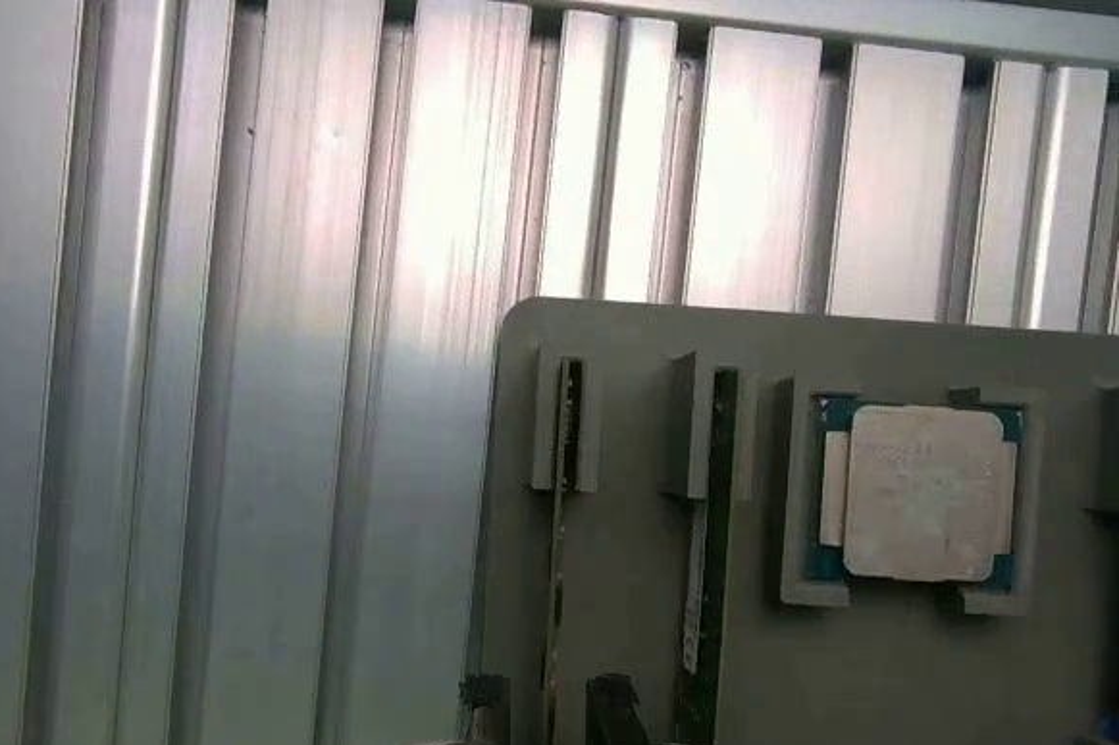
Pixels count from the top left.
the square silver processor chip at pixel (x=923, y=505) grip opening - 4 cm.
